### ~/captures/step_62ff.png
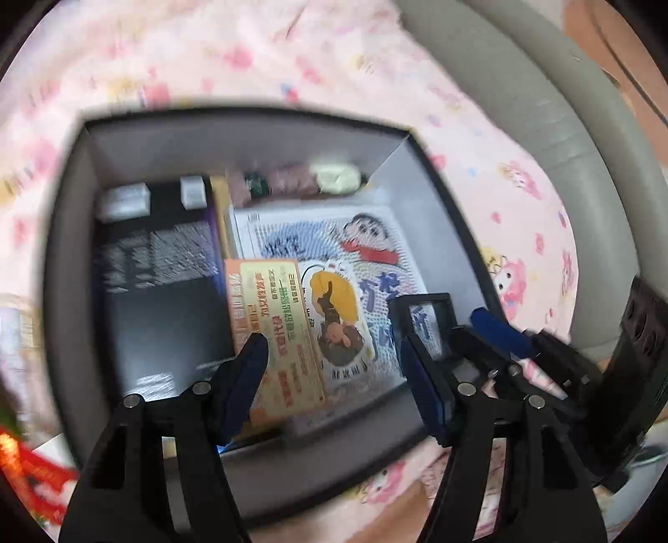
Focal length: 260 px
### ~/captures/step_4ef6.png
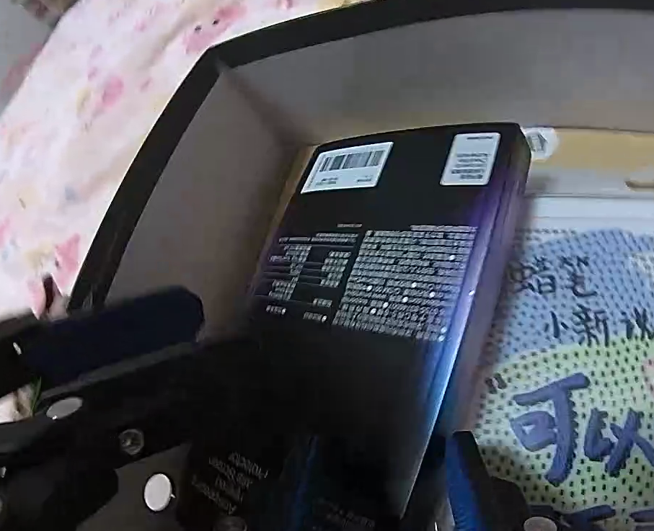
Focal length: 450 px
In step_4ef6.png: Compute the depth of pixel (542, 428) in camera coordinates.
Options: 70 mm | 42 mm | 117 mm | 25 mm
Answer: 117 mm
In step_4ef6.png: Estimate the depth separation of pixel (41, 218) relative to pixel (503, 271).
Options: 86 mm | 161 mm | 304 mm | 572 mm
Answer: 304 mm
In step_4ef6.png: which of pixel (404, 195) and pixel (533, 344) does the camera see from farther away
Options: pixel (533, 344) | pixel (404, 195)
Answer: pixel (404, 195)
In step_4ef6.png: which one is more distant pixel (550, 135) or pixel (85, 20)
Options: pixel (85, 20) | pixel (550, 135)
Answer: pixel (85, 20)
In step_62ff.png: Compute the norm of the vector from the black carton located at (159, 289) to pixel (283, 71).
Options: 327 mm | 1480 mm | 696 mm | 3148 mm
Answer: 327 mm
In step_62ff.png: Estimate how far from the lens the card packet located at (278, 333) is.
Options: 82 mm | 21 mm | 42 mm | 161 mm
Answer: 161 mm
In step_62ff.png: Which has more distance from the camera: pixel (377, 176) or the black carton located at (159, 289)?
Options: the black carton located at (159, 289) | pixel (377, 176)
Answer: pixel (377, 176)
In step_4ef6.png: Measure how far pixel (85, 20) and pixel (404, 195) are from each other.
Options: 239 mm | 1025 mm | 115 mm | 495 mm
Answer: 1025 mm
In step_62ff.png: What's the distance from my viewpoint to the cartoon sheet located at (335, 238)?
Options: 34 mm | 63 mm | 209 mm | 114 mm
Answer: 209 mm
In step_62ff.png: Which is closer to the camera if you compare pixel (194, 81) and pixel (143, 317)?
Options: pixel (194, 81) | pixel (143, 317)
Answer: pixel (143, 317)
